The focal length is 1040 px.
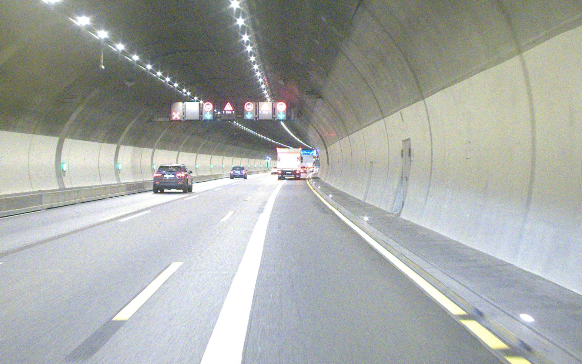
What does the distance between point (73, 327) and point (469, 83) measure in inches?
453

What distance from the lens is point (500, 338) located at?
9289 millimetres

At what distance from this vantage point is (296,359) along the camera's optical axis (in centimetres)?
824

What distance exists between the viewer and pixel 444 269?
14.4 metres

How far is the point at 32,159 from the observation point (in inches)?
2089

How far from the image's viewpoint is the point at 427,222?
24302 millimetres

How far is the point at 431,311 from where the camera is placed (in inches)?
431

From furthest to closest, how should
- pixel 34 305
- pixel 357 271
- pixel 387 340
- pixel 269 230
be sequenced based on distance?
pixel 269 230 → pixel 357 271 → pixel 34 305 → pixel 387 340

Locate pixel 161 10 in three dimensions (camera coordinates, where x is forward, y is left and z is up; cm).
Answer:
(4529, 556, 726)

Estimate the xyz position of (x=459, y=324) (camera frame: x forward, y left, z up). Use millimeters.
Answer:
(9919, -1631, -1389)

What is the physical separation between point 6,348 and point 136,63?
51.9 m

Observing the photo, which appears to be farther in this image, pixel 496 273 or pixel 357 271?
pixel 357 271

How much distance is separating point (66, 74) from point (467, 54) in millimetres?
34872

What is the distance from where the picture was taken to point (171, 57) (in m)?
62.4

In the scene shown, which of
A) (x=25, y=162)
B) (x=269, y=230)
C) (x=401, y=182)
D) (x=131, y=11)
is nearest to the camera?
(x=269, y=230)

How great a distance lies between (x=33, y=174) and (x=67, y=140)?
761cm

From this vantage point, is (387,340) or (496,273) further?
(496,273)

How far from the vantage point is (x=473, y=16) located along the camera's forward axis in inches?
662

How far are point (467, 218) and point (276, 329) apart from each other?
1058 centimetres

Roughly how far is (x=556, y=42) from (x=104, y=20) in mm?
33741

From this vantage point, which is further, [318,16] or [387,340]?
[318,16]

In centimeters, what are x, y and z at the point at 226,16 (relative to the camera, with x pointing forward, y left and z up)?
(4567, 273, 708)

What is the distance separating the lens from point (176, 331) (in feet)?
31.5
